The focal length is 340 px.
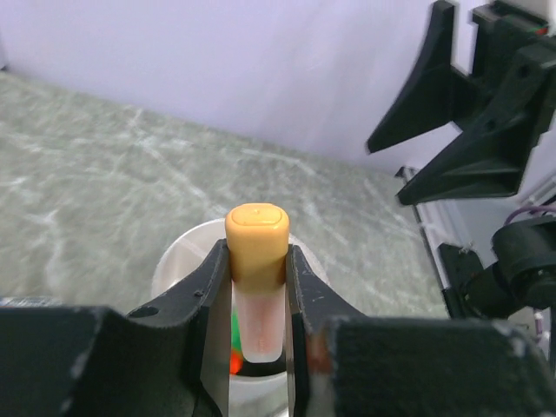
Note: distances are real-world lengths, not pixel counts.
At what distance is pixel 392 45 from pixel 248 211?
0.48 metres

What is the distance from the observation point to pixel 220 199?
47.2cm

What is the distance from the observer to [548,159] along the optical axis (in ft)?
2.12

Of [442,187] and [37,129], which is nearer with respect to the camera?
[442,187]

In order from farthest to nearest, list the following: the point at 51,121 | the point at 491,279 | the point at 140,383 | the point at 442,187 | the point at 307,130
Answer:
the point at 307,130
the point at 51,121
the point at 491,279
the point at 442,187
the point at 140,383

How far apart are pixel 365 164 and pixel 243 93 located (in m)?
0.27

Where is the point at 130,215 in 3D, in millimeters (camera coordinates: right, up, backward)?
(-178, -5, -412)

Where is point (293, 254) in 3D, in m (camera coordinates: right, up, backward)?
(0.006, -0.016, -0.129)

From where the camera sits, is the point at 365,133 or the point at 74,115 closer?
the point at 74,115

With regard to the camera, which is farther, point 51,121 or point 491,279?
point 51,121

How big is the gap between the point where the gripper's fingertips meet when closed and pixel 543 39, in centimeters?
19.1

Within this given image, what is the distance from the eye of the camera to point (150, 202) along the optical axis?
0.43 meters

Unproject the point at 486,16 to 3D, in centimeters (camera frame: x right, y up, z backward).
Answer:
(13.9, 12.9, -22.4)

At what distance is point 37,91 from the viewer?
1.676 ft

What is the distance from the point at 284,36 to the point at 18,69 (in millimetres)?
431

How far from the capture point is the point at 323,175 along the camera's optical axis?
0.58 meters

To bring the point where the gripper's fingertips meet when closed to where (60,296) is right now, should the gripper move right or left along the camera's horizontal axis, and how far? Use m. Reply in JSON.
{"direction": "left", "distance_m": 0.203}

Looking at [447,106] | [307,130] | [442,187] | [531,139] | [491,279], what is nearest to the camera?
[531,139]

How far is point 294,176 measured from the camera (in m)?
0.55

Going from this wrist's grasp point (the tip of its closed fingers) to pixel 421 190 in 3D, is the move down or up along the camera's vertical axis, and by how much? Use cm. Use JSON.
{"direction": "up", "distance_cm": 3.2}

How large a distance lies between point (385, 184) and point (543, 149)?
313 millimetres

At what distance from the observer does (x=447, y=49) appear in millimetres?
252

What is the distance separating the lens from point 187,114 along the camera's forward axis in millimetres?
583

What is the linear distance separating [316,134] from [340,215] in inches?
6.83

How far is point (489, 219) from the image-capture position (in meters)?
0.63

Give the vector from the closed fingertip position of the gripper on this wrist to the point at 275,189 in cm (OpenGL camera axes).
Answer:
(0.4, 4.9, -37.0)

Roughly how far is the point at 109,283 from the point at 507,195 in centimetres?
36.4
